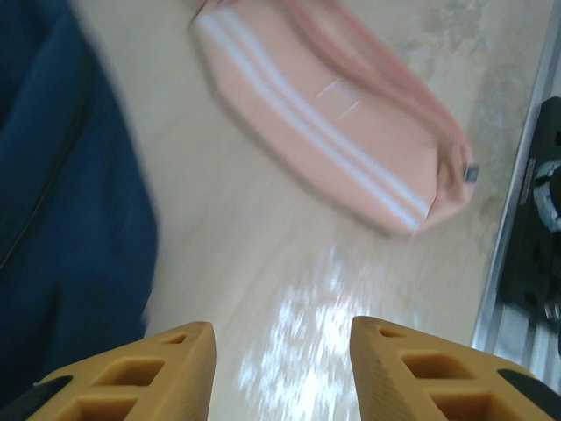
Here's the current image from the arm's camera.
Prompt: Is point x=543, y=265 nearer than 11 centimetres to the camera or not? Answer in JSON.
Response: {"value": false}

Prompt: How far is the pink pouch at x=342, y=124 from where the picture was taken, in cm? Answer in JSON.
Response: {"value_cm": 24.4}

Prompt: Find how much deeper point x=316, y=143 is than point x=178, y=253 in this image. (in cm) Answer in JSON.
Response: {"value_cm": 4.2}

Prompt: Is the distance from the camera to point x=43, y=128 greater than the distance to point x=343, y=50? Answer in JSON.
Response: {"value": false}

